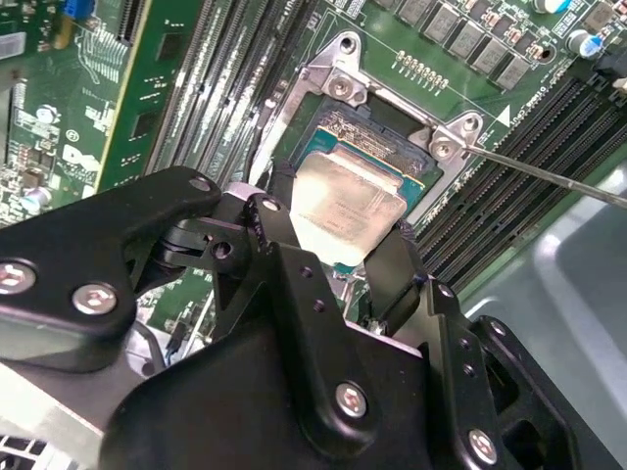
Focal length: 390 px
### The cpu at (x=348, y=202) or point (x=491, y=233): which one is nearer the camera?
The cpu at (x=348, y=202) is nearer the lens.

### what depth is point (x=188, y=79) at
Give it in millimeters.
I'd estimate 144 millimeters.

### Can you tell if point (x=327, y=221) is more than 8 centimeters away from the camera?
yep

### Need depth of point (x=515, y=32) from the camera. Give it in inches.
That's 5.1 inches.

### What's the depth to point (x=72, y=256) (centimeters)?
6.4 centimeters, roughly.

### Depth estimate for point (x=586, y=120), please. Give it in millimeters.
Roughly 145 millimeters.

